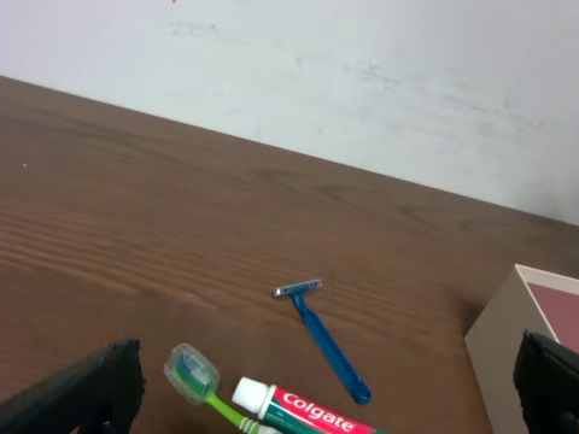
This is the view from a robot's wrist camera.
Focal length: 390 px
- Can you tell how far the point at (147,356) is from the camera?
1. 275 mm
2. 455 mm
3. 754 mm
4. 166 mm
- 1
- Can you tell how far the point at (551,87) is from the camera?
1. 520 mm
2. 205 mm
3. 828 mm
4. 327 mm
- 1
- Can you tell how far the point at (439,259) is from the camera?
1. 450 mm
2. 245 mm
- 1
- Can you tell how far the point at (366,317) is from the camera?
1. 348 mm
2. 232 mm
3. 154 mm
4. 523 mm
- 1
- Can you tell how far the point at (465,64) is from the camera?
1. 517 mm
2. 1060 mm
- 1
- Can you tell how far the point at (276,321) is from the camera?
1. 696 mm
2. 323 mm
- 2
